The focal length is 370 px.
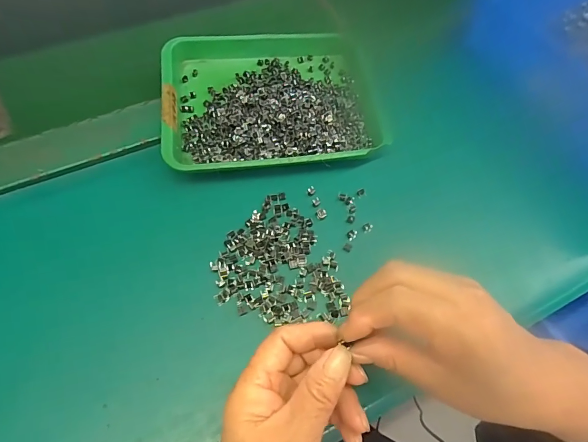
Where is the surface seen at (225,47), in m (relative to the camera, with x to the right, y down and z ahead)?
(-0.078, -0.196, 0.419)

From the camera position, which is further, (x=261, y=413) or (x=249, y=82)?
(x=249, y=82)

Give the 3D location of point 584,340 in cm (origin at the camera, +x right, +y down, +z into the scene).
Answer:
(81.6, 33.6, 104.1)

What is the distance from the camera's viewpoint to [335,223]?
0.33 m

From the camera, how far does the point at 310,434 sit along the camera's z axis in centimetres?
18.7

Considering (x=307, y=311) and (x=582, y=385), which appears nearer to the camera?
(x=582, y=385)

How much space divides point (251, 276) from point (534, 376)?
198 millimetres

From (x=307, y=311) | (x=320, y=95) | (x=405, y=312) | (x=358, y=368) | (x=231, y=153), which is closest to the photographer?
(x=405, y=312)

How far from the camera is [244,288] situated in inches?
11.63

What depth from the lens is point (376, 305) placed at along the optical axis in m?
0.20

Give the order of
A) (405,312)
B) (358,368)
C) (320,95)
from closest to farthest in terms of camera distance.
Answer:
(405,312) < (358,368) < (320,95)

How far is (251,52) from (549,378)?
1.317 feet

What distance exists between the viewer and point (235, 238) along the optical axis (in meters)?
0.32

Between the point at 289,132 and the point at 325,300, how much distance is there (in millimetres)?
162

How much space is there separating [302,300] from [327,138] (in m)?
0.16

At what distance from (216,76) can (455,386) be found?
0.36 meters

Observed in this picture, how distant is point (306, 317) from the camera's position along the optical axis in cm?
28.7

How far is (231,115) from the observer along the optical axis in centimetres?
36.7

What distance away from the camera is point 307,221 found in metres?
0.33

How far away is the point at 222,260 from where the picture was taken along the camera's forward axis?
1.013ft

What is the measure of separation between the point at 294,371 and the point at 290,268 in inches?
3.81

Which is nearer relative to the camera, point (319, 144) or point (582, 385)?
point (582, 385)

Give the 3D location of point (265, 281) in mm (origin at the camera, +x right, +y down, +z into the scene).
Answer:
(-23, 49, 301)
